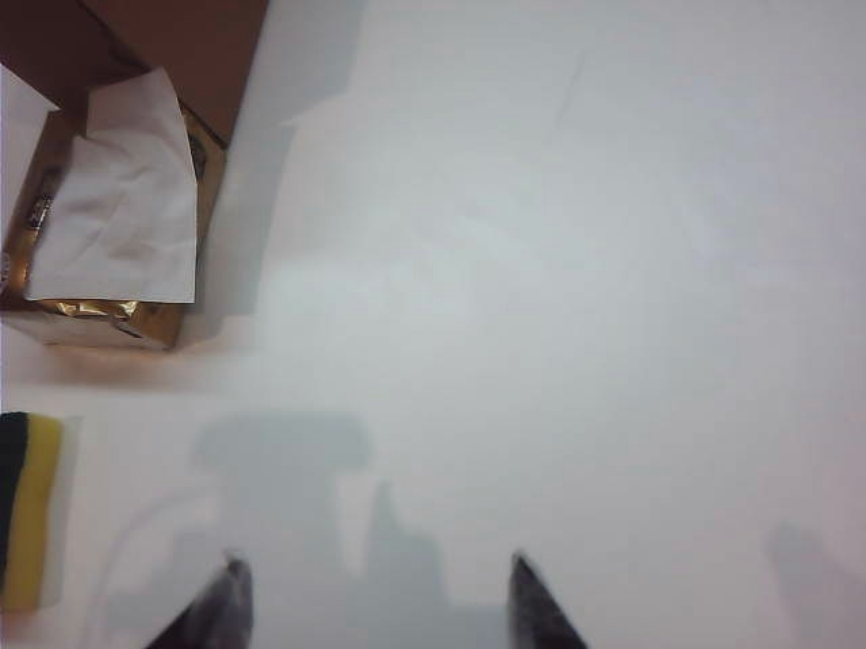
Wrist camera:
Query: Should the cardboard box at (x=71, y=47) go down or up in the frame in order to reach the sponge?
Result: down
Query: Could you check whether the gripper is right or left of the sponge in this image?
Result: right
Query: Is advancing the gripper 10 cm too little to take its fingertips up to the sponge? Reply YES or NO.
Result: YES
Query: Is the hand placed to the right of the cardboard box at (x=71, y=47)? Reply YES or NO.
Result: YES
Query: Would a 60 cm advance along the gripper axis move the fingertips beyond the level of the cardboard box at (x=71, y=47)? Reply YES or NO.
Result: YES
